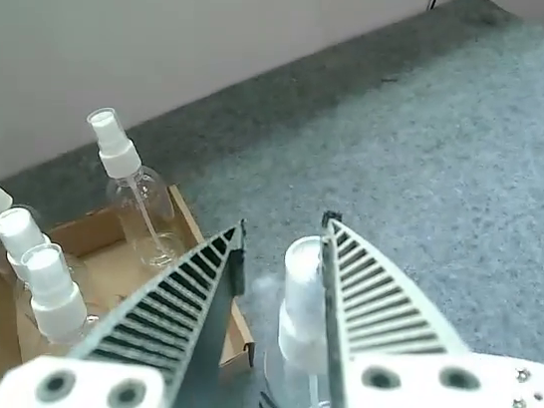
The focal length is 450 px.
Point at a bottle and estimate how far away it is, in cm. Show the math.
Pixel: (139, 200)
Edges: (108, 198), (159, 175)
Size in pixels = √((159 - 108)² + (198 - 175)²) = 56 px
Actual size ≈ 3.7 cm
Depth = focal length · actual size / size in pixels = 450 · 3.7 / 56 = 29.7 cm
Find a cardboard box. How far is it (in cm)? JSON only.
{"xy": [93, 237], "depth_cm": 36.9}
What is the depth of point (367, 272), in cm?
10.6
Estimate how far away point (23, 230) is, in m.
0.222
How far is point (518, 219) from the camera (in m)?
0.383
